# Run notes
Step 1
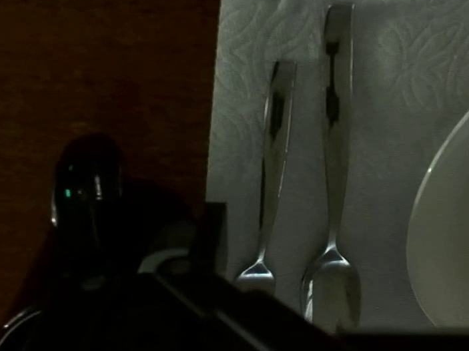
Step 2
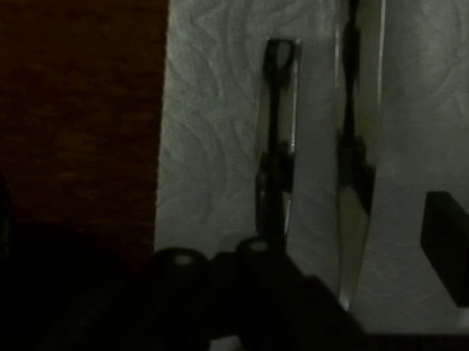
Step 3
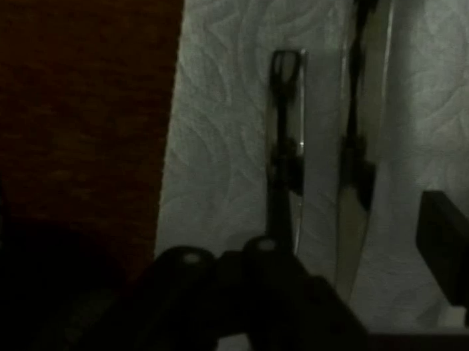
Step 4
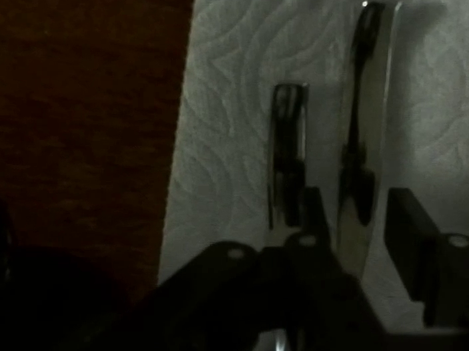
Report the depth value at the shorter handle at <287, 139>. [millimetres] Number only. 157
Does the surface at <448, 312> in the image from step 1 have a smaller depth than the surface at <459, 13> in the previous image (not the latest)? no
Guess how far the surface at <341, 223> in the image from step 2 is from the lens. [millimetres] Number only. 173
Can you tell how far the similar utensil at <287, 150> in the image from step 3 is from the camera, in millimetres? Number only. 158
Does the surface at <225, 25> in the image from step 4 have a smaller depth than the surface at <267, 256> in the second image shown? no
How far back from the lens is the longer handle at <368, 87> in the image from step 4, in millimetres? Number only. 153
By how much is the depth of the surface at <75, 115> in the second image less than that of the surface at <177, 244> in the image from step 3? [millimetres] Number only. 25
